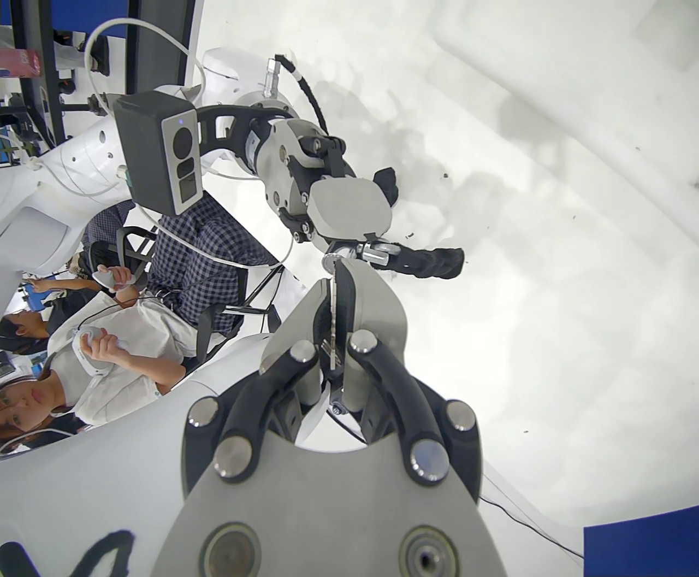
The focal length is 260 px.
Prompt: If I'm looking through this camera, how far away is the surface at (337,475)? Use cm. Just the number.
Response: 5.6

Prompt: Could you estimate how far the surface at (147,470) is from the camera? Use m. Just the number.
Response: 0.302

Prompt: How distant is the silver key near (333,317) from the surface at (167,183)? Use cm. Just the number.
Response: 12.7

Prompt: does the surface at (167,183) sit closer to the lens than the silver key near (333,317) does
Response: no

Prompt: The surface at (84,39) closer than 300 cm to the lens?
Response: yes

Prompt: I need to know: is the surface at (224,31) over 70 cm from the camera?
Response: no

